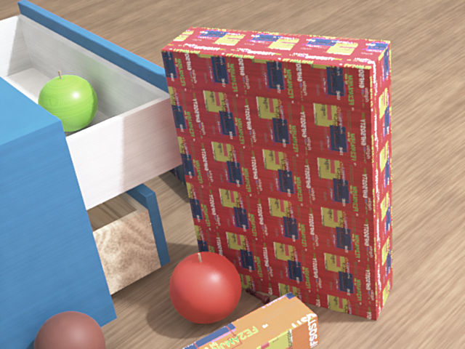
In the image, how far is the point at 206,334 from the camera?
0.73 meters

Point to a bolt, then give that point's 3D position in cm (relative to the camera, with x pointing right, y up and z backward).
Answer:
(259, 296), at (2.8, -12.7, -75.6)

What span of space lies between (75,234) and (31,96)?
1.088 feet

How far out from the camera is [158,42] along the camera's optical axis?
1416 mm

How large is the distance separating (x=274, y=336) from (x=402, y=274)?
0.18 meters

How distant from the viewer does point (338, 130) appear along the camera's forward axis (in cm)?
61.5

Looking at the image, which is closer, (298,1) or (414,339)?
(414,339)

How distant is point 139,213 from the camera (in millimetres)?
761

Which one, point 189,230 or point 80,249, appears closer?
point 80,249

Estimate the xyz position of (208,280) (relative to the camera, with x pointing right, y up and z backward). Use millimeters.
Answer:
(-23, -103, -704)

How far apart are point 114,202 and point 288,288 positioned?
0.728 feet

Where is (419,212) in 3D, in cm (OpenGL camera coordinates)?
(22.0, -4.5, -85.3)

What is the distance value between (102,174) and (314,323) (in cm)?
25.1

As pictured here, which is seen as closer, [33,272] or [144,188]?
[33,272]

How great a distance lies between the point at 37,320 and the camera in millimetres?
704

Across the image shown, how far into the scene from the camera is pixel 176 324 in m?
0.75

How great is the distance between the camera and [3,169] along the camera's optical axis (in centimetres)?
62.3

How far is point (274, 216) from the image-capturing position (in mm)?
702
